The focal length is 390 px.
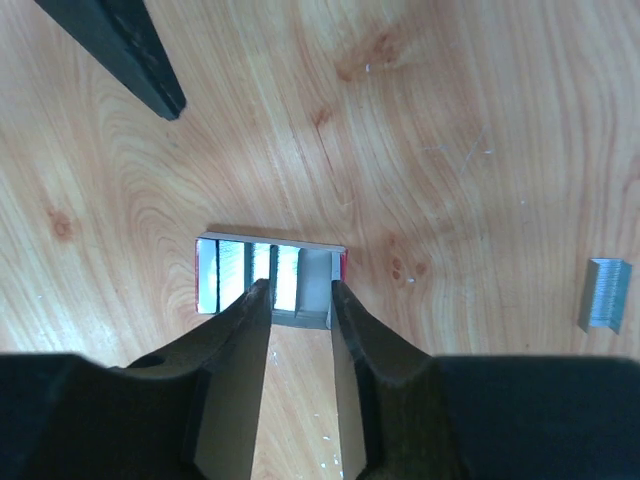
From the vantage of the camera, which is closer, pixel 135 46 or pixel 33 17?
pixel 135 46

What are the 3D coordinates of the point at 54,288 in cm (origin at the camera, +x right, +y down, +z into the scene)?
(-14.0, 2.7, 20.5)

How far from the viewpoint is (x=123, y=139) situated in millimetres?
178

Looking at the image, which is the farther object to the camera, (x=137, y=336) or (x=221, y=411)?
(x=137, y=336)

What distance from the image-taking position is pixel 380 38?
0.15 metres

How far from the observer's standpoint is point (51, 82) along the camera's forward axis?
17.6 cm

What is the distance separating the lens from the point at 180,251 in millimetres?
189

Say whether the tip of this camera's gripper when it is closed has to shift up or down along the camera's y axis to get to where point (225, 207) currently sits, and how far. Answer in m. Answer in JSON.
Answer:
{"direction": "up", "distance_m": 0.033}

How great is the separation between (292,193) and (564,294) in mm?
127

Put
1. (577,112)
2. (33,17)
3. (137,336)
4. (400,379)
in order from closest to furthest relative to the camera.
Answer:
(400,379) < (577,112) < (33,17) < (137,336)

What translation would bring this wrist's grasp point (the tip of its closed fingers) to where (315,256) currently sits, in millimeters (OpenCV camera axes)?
(6, -11, 27)

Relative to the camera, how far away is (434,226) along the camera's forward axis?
0.552ft

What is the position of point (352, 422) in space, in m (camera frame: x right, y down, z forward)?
(0.006, 0.031, 0.064)

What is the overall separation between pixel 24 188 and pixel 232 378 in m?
0.18

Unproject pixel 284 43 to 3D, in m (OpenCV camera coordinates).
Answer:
(-0.013, -0.079, 0.158)

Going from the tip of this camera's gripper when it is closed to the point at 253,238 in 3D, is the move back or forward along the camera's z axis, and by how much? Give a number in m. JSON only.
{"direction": "forward", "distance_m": 0.030}

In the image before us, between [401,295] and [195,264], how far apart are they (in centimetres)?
9.9

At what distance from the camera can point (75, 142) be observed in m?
0.18

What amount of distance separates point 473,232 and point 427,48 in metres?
0.08

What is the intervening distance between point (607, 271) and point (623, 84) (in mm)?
74

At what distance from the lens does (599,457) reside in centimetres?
2.9

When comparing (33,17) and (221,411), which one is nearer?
(221,411)

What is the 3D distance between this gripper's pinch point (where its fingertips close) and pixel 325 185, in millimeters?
48

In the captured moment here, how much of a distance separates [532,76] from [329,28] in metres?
0.08

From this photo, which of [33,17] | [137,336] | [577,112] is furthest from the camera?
[137,336]

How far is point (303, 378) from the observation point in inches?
7.77

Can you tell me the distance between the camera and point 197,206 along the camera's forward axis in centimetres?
18.2
